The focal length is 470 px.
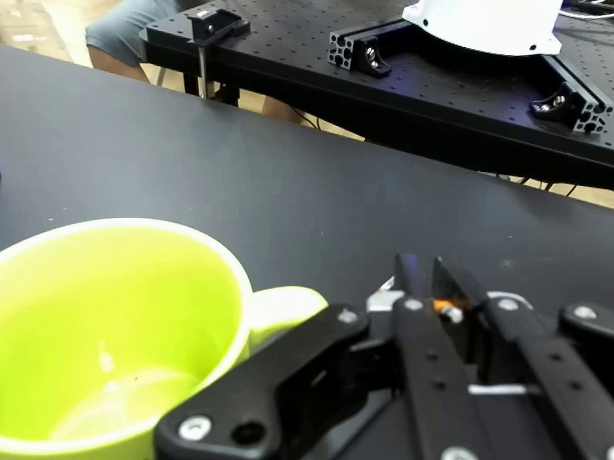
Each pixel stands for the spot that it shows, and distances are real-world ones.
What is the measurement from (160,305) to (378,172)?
0.251 m

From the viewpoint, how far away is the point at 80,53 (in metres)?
2.377

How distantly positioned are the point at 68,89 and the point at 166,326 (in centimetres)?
35.6

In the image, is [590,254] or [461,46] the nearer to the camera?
[590,254]

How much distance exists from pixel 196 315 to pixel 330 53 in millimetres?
383

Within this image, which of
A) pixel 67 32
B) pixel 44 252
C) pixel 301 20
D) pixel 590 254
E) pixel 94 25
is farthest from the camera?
pixel 67 32

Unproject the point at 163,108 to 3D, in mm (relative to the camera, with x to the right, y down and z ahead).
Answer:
(-132, -113, 450)

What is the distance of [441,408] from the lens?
3.06 inches

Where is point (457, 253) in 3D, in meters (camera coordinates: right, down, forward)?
(0.106, 0.016, 0.323)

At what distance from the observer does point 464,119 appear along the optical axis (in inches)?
17.53

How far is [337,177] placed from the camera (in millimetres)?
386

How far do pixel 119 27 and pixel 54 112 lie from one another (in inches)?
35.40

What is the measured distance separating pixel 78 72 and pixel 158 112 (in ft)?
0.380

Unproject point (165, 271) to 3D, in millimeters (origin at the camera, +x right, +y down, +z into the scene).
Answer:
(-53, 16, 184)

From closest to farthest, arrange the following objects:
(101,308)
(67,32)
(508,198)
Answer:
(101,308) → (508,198) → (67,32)

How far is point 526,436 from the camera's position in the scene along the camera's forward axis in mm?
81

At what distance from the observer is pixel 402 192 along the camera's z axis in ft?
1.237

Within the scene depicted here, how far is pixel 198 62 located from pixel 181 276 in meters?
0.392

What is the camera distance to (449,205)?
369mm

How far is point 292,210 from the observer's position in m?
0.345

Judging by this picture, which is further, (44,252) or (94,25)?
(94,25)

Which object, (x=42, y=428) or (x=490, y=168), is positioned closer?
(x=42, y=428)

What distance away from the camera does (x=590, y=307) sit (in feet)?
0.384
